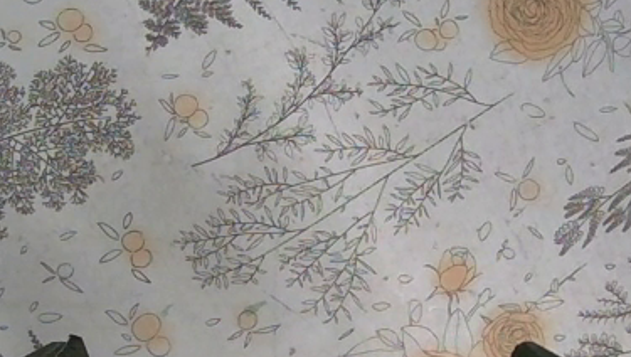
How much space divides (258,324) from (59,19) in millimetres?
153

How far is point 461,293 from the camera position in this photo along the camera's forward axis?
308mm

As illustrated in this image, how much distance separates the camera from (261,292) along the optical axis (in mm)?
305

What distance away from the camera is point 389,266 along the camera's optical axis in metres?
0.308

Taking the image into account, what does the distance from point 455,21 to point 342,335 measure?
0.465 ft

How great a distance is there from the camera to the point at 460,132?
31.3 centimetres

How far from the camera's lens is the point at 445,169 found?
31.1cm

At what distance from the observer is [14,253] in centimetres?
30.2

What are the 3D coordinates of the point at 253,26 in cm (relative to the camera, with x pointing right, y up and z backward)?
(-2.6, 6.3, -31.3)

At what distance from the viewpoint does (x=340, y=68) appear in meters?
0.313

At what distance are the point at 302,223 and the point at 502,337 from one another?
99 millimetres

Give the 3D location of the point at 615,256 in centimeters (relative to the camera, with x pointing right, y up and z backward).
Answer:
(12.9, -3.4, -31.2)

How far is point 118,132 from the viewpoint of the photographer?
30.7 cm

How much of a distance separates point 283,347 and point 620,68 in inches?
7.37

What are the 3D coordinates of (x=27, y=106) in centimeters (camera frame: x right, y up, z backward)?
(-12.1, 3.0, -30.7)

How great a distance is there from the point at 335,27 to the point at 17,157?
0.145 meters

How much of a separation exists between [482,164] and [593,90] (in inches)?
2.26

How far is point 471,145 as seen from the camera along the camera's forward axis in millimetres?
313
